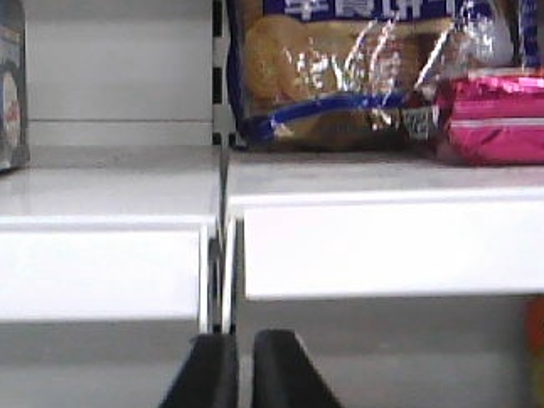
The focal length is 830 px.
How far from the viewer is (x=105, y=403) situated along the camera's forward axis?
2.085ft

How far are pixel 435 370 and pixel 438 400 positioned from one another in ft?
0.079

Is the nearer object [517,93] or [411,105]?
[517,93]

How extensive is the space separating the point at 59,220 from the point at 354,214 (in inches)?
3.79

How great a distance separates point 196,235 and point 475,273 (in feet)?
0.286

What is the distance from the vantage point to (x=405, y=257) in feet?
0.830

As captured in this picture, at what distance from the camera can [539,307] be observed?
62.2 centimetres

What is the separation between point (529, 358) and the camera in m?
0.631

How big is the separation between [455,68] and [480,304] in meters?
0.212

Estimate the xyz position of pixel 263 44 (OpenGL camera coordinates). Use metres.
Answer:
(-0.005, 0.099, -0.514)

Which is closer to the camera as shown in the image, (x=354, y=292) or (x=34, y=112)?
(x=354, y=292)

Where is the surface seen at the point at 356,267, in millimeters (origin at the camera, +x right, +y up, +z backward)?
(25, -19, -252)

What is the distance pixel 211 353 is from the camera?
0.109 meters

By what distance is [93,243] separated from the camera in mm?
266

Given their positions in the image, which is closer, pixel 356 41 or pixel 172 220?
pixel 172 220

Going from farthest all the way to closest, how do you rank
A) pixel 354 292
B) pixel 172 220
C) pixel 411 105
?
pixel 411 105, pixel 172 220, pixel 354 292

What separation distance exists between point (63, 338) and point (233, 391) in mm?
555

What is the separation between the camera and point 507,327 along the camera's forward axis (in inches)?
25.37

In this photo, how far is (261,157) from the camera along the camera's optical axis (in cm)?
46.2

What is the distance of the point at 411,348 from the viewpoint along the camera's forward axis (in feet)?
2.111

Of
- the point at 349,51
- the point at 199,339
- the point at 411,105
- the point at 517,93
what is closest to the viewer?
the point at 199,339

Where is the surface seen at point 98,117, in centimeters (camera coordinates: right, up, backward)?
(-12.8, 6.4, -60.7)

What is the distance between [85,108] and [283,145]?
17.4 centimetres
